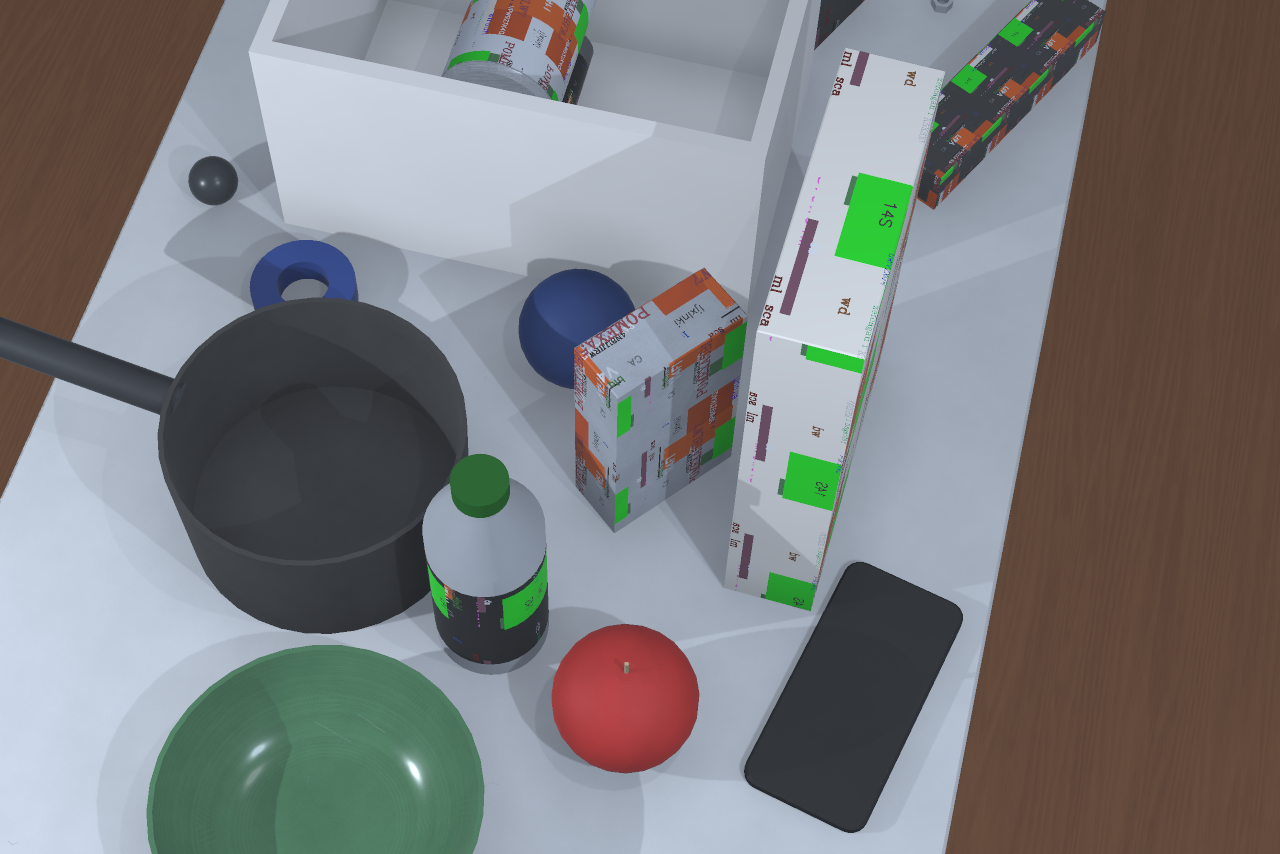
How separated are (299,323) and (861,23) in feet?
1.51

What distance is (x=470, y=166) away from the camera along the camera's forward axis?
1.28 metres

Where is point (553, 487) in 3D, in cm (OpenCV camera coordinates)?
(-5.1, 3.6, 129.1)

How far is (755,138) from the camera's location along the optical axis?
1.21m

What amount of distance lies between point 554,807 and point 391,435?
0.25 m

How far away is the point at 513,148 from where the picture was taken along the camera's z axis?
1.25 meters

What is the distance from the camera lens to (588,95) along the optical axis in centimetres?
143.1

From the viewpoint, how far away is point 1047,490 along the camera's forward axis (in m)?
2.14

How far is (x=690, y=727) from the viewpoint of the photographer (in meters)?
1.17

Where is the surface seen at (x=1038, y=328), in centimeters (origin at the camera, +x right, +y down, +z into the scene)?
(24.8, -6.1, 135.3)

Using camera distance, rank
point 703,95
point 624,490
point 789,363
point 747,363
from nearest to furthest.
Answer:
point 789,363, point 624,490, point 747,363, point 703,95

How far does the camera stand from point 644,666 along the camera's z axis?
3.795 ft

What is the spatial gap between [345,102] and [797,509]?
35.6 cm

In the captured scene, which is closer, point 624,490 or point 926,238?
point 624,490

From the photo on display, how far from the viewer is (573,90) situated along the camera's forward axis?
4.572 feet

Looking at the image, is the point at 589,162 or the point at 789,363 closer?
the point at 789,363

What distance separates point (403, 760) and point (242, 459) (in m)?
0.22
